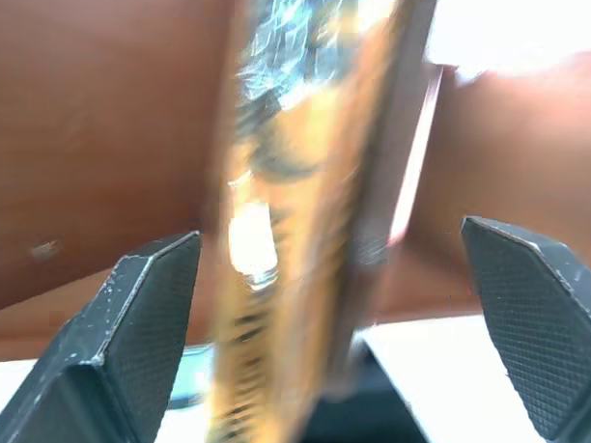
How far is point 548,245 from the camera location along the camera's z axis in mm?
75

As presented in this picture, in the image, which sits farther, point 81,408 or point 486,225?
point 486,225

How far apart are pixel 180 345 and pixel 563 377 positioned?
0.079m

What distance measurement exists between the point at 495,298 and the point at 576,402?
28 mm

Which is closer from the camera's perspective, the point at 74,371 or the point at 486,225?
the point at 74,371

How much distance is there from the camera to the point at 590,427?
65 mm

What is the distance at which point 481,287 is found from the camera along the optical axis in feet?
0.320

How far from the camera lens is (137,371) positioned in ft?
0.224

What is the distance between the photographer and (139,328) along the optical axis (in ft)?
0.222

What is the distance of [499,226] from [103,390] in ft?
0.291

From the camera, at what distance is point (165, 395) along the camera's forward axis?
0.267 ft

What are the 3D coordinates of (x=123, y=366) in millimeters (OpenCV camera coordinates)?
(-29, 24, 63)

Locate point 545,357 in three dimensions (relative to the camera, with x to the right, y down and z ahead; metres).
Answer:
(0.047, 0.026, 0.072)

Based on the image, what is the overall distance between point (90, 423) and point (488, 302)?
8.9cm

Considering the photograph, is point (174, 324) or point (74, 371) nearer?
point (74, 371)

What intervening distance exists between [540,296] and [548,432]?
0.026m

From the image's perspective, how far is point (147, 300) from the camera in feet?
0.231

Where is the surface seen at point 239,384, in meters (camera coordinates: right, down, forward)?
(-0.015, 0.043, 0.100)

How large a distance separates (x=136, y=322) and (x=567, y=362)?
0.076 m

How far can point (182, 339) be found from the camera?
9.3 centimetres

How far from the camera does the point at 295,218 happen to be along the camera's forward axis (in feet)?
0.283
